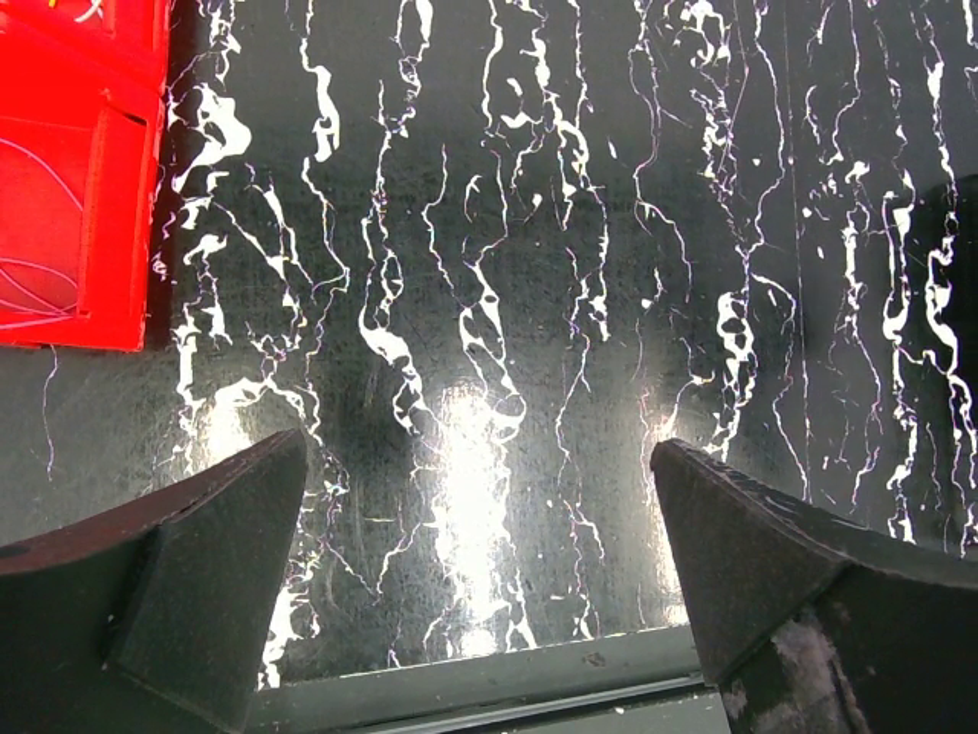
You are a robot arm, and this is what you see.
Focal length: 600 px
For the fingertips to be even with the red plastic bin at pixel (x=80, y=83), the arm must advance 17.1 cm.
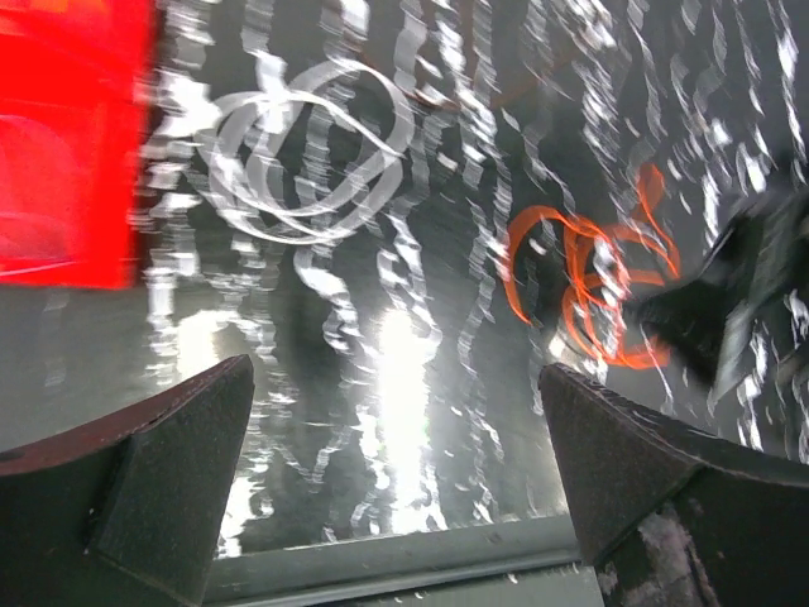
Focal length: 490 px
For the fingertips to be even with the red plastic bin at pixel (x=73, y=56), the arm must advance 17.1 cm.
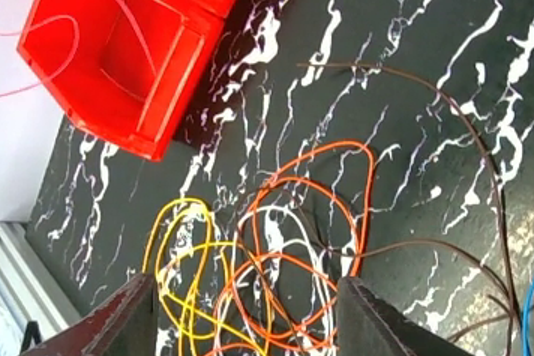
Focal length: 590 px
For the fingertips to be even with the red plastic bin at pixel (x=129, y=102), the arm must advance 32.4 cm.
